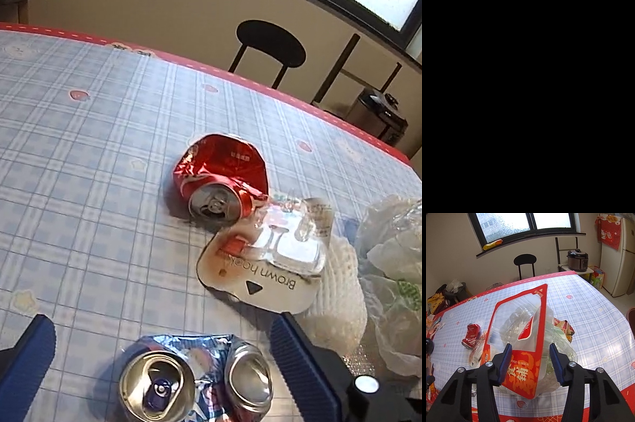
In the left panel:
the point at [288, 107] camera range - 0.607 m.
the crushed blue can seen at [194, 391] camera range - 0.196 m.
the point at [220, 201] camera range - 0.307 m.
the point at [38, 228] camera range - 0.254 m.
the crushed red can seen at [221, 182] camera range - 0.295 m.
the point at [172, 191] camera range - 0.342 m.
